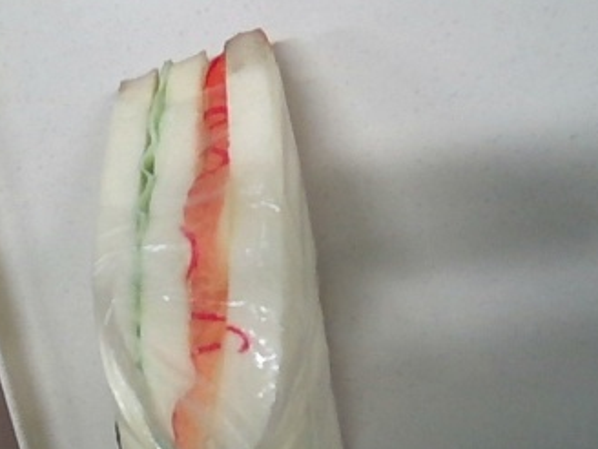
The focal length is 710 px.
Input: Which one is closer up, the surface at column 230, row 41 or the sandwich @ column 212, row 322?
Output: the sandwich @ column 212, row 322
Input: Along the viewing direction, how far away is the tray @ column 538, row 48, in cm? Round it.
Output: roughly 20 cm
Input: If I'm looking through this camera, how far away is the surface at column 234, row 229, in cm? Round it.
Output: roughly 16 cm
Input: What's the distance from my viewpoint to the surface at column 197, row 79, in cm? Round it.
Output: roughly 19 cm
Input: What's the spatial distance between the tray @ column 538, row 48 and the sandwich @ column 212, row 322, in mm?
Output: roughly 116 mm
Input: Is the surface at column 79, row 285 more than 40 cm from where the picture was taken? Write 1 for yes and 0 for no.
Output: 0
